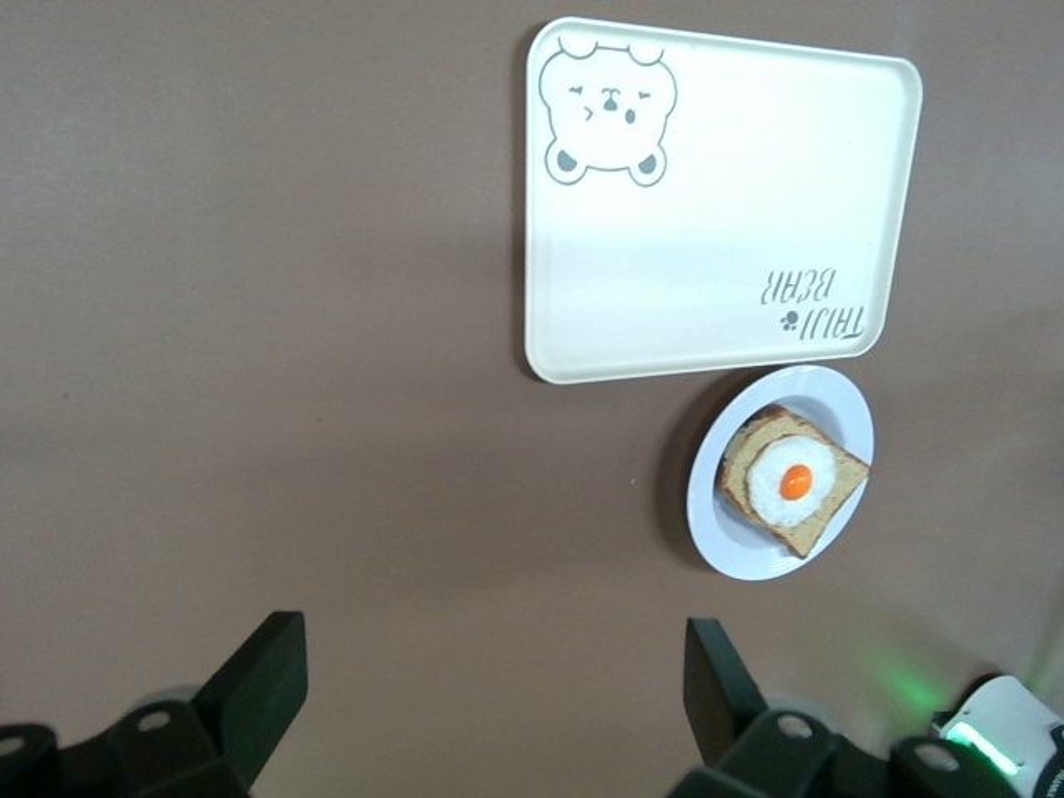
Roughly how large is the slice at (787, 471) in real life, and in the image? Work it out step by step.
Actual size ≈ 10.8 cm
Edge pixels: (751, 521), (820, 429)
Size in pixels = √((820 - 751)² + (521 - 429)²) = 115 px
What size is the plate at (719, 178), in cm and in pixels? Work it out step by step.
Actual size ≈ 26.9 cm
Edge pixels: (724, 37), (724, 368)
Size in pixels = 368 - 37 = 331 px
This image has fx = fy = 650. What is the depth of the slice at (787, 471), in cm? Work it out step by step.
Depth = focal length · actual size / size in pixels = 650 · 10.8 / 115 = 61.0 cm
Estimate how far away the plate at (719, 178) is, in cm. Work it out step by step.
Depth = focal length · actual size / size in pixels = 650 · 26.9 / 331 = 52.8 cm
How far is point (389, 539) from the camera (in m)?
0.520
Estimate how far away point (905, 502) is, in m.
0.737
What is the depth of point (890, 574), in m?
0.765
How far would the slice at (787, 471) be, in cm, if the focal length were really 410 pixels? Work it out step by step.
Depth = focal length · actual size / size in pixels = 410 · 10.8 / 115 = 38.5 cm
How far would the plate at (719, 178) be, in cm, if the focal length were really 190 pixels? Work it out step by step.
Depth = focal length · actual size / size in pixels = 190 · 26.9 / 331 = 15.4 cm
